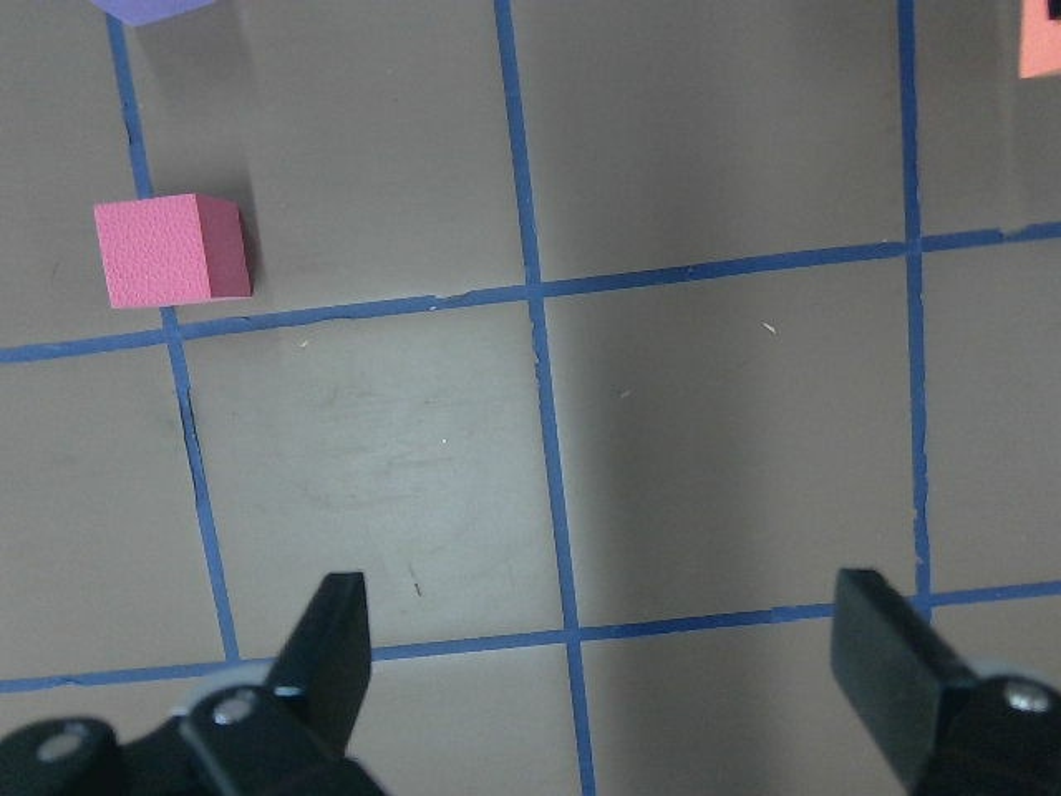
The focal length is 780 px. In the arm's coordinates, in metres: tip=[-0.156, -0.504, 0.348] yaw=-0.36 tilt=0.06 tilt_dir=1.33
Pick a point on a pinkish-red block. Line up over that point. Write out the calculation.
Pinkish-red block: at (171, 249)
Spot straight below the gripper: (578, 376)
Offset right in the image ~ -0.233 m
Offset up in the image ~ 0.083 m
Image right, in the arm's axes = (cos(yaw), sin(yaw)) = (cos(-0.36), sin(-0.36)) = (0.936, -0.352)
Image up, in the arm's axes = (-sin(yaw), cos(yaw)) = (0.352, 0.936)
Move = offset right * image right + offset up * image up = -0.233 * (0.936, -0.352) + 0.083 * (0.352, 0.936) = (-0.189, 0.160) m
New position = tip + move = (-0.156, -0.504) + (-0.189, 0.160) = (-0.345, -0.344) m
Distance to move = sqrt((-0.189)**2 + 0.160**2) = 0.248 m
Already lined up (within 0.02 m)? 0.248 >= 0.02, so no
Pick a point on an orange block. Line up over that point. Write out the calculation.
Orange block: at (1036, 48)
Spot straight below the gripper: (578, 376)
Offset right in the image ~ 0.236 m
Offset up in the image ~ 0.176 m
Image right, in the arm's axes = (cos(yaw), sin(yaw)) = (cos(-0.36), sin(-0.36)) = (0.936, -0.352)
Image up, in the arm's axes = (-sin(yaw), cos(yaw)) = (0.352, 0.936)
Move = offset right * image right + offset up * image up = 0.236 * (0.936, -0.352) + 0.176 * (0.352, 0.936) = (0.283, 0.082) m
New position = tip + move = (-0.156, -0.504) + (0.283, 0.082) = (0.127, -0.422) m
Distance to move = sqrt(0.283**2 + 0.082**2) = 0.295 m
Already lined up (within 0.02 m)? 0.295 >= 0.02, so no
